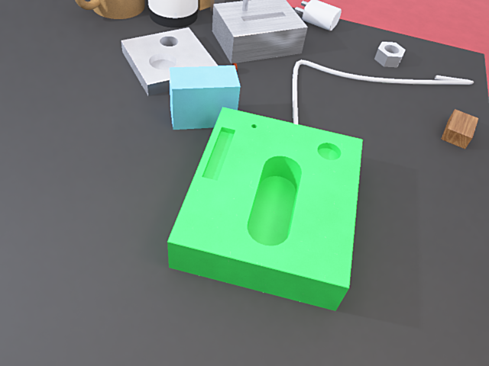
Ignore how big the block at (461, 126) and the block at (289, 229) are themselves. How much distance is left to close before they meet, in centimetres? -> 12cm
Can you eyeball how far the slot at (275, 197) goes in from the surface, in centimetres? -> 3cm
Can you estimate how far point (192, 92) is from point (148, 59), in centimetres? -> 11cm
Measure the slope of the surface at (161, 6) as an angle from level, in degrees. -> 90 degrees
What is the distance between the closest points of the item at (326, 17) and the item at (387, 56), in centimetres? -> 7cm
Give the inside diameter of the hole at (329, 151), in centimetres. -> 2cm
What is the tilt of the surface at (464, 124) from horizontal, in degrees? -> 0 degrees
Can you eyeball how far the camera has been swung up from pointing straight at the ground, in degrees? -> 40 degrees
